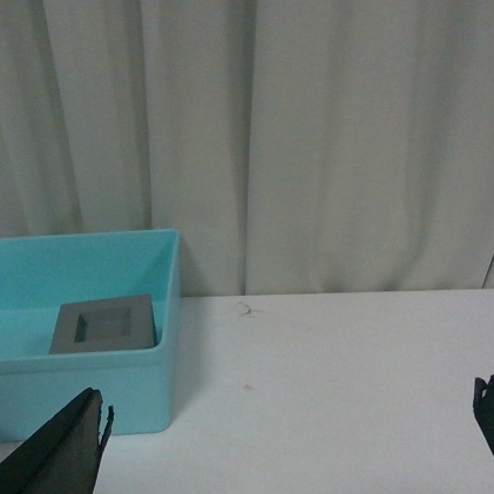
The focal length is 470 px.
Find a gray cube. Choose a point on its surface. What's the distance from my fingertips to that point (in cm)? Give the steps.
Where the fingertips would meet: at (271, 392), depth ≈ 10.0 cm
Gray cube: at (117, 323), depth ≈ 45.2 cm
Forward = object depth − fingertip depth = 45.2 − 10.0 = 35.2 cm
Right of the fingertips ≈ -12.0 cm
Down from the fingertips ≈ 1.2 cm
Distance = √(forward² + right² + down²) = √(35.2² + (-12.0)² + 1.2²) = 37.2 cm
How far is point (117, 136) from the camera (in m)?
0.500
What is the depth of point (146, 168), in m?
0.536
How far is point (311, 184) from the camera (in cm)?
52.9
